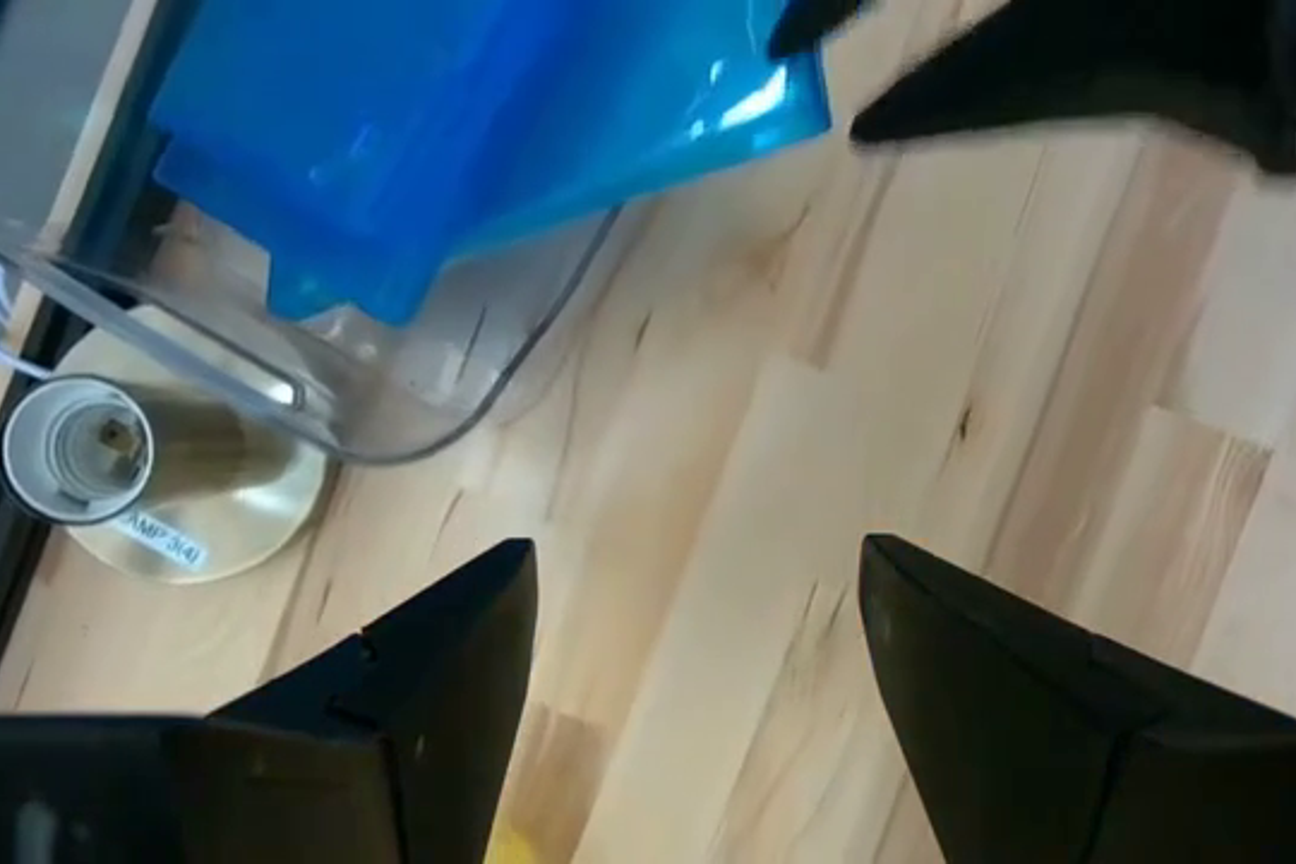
How wide is the small round fixture located at (111, 457) where the fingers would close on it?
Answer: Best guess: 3.6 inches.
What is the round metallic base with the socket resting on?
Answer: It is resting on the light wooden surface.
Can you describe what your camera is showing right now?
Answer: I'm looking down at a light wooden surface with dark gripper fingers reaching in from the lower edge. Toward the upper left are a shiny blue plastic-looking item and a clear container, with a round metallic base holding an upright socket beside them. Another dark, pointed gripper-like shape comes in at the upper right.
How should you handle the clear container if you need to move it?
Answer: Grip its rim gently and keep it level.
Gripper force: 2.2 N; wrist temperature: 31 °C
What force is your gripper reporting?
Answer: My gripper is reporting a force of 2.2 N.
